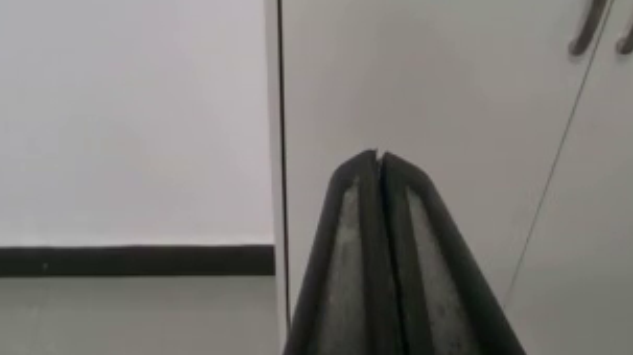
[request] Distance of the surface at (483, 78) from camera < 40cm?
[1] Yes
[2] No
[reply] [2]
[request] what depth is the surface at (86, 40) at
[1] 83.1cm
[2] 57.5cm
[reply] [1]
[request] Let me know the depth of the surface at (249, 170).
[1] 97.5cm
[2] 47.6cm
[reply] [1]
[request] distance from camera to the surface at (625, 253)?
[1] 71.1cm
[2] 40.5cm
[reply] [1]
[request] The surface at (565, 234) and the surface at (579, 138): which of them is farther from the lens?
[1] the surface at (579, 138)
[2] the surface at (565, 234)
[reply] [2]
[request] i need the depth for the surface at (563, 203)
[1] 65.3cm
[2] 107.0cm
[3] 39.9cm
[reply] [1]
